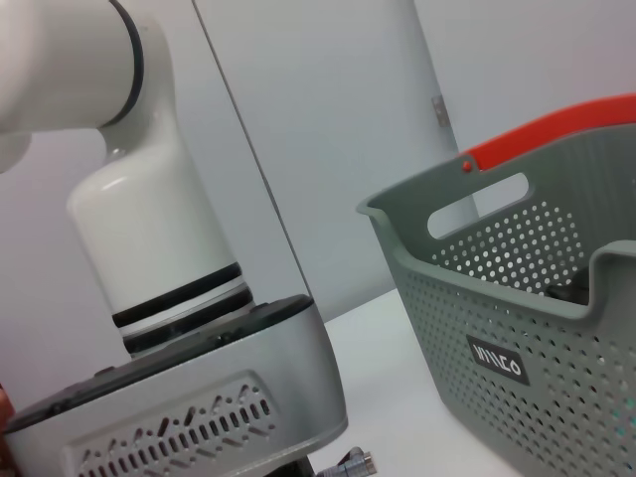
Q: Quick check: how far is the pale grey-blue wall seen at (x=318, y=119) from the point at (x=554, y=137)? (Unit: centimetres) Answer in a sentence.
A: It's about 31.8 cm.
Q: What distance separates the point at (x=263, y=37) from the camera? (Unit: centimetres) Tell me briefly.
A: Around 74.0 cm.
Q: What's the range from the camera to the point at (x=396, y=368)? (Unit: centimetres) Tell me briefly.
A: Approximately 61.7 cm.
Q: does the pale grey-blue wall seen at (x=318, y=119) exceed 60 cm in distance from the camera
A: Yes
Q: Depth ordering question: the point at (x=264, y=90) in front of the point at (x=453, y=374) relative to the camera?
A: No
